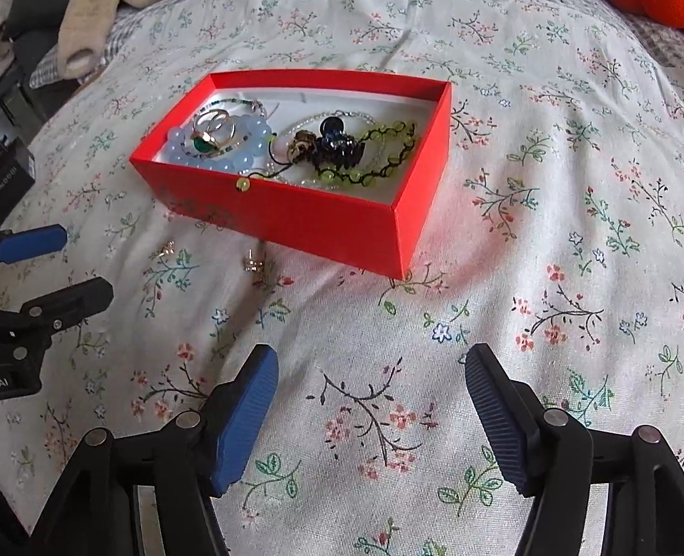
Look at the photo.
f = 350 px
lens-to-spot at column 381, row 518 distance: 0.116 m
the spot at column 615, row 444-to-spot at column 610, row 353 depth gap: 0.076 m
nearest to cam (the spot at column 469, row 476|the spot at column 260, row 88): The spot at column 469, row 476
closer to viewer the spot at column 127, row 38 vs the spot at column 456, row 129: The spot at column 456, row 129
Distance (the spot at column 127, row 38, the spot at column 610, row 353): 0.875 m
